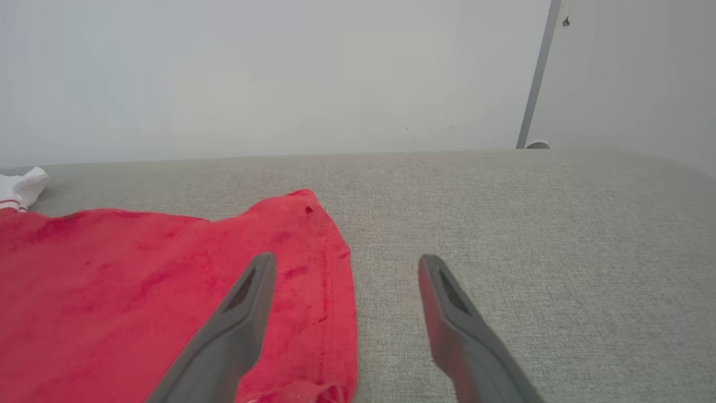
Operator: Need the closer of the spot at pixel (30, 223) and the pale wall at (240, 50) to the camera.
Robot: The spot at pixel (30, 223) is closer to the camera.
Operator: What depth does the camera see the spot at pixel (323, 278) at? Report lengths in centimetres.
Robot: 21.5 centimetres from the camera.
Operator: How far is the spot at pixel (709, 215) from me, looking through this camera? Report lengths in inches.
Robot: Somewhere near 10.9 inches.
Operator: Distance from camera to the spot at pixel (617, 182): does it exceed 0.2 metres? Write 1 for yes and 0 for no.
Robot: 1
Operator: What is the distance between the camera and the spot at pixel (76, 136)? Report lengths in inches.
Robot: About 21.7 inches from the camera.
